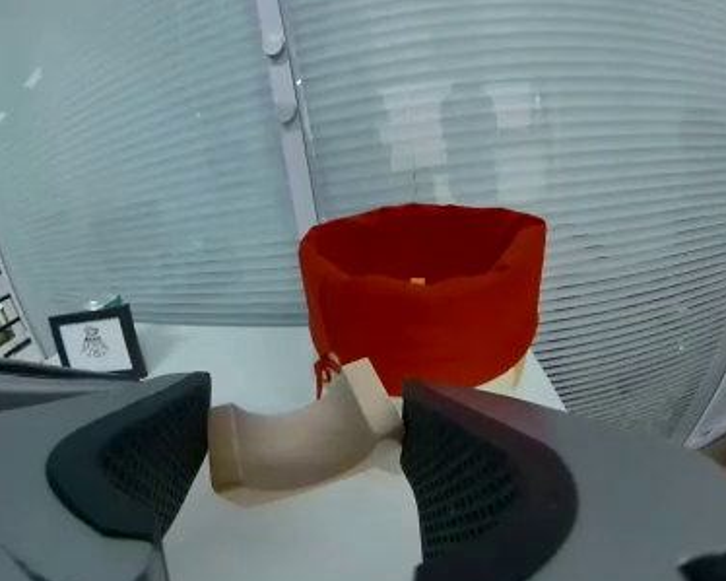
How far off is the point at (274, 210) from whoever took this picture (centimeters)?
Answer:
Roughly 43 cm from the viewpoint.
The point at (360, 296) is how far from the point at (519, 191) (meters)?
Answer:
My estimate is 0.37 m.
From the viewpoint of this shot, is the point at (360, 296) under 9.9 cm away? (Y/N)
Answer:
N
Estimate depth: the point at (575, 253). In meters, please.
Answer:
Approximately 0.44 m.
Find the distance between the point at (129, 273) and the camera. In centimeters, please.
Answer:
Estimated at 50 cm.
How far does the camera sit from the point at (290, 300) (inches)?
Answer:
I'd say 20 in.
